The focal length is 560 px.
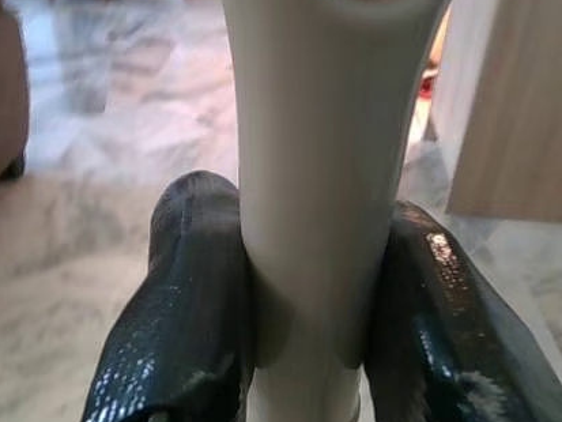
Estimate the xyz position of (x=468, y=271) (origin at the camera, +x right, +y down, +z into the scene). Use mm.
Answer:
(27, 9, 82)

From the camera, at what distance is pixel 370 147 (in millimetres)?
66

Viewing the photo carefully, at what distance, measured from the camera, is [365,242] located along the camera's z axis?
70 millimetres

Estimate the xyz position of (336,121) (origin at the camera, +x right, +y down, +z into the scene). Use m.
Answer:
(0.006, -0.010, 0.062)

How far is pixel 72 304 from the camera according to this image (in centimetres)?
109.5

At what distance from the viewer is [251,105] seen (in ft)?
0.216

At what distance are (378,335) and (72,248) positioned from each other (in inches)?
48.96

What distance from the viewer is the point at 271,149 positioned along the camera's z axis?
0.067 meters

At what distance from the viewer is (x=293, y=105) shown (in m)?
0.062

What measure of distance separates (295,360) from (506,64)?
3.982 ft

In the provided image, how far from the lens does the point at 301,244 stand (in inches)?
2.78

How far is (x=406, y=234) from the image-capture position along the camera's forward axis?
8.0 cm

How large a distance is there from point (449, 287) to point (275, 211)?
0.077 feet

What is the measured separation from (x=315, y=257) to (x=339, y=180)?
0.038 feet

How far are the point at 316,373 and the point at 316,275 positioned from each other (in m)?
0.022

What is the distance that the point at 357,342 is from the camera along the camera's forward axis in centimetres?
8.4

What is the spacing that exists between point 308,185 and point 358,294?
1.8 cm

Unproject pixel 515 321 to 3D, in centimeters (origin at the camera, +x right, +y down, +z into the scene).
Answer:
(3.2, 1.5, 7.7)
